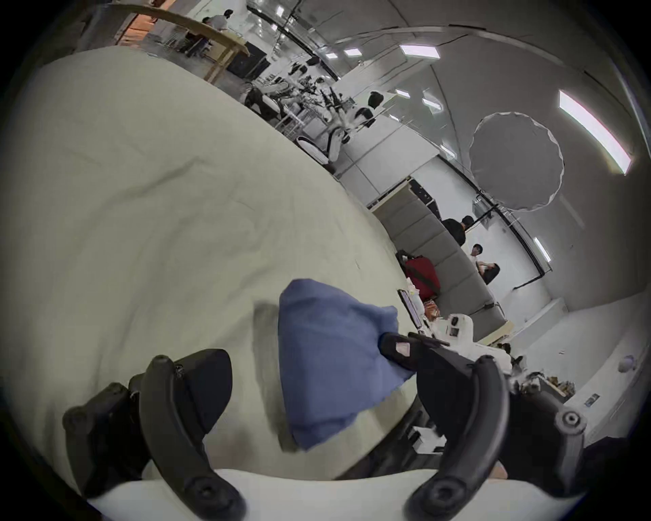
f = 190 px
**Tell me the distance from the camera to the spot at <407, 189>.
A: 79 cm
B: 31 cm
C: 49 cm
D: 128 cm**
D

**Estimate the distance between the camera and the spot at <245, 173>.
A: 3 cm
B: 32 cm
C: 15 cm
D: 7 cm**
B

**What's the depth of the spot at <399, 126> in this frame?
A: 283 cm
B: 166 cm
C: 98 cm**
A

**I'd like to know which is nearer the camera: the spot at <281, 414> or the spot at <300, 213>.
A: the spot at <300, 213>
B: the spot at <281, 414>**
B

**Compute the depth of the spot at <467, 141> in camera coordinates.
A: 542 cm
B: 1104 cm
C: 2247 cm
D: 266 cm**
A

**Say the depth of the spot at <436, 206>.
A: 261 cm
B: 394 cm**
B

